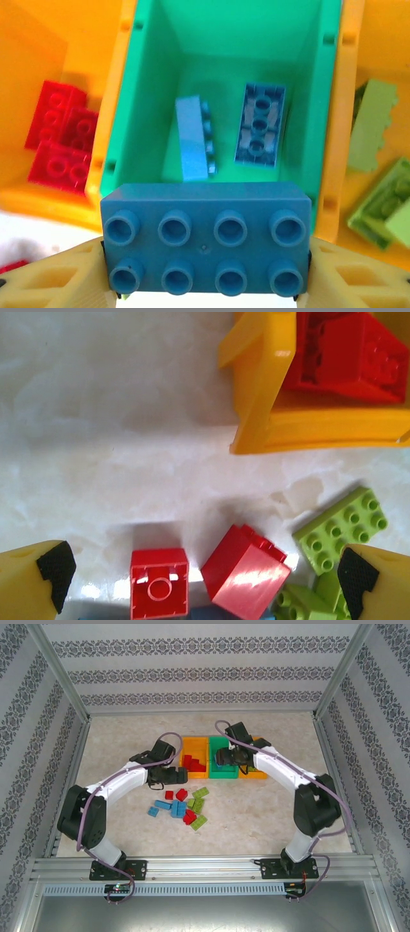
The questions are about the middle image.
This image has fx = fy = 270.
In the wrist camera view, aligning the jaws with the tilted red brick at (246, 572) takes a move of two centimetres to the right and five centimetres down.
In the photo, the lime plate at (342, 527) is found to the right of the gripper.
The forward offset of the red square brick at (158, 593) from the gripper's fingertips along the approach axis is three centimetres.
In camera coordinates, the tilted red brick at (246, 572) has a depth of fifteen centimetres.
Aligning the claw with the red square brick at (158, 593) in the end effector's frame takes three centimetres to the left and six centimetres down.
Along the tool axis, the lime plate at (342, 527) sits beyond the tool tip by seven centimetres.
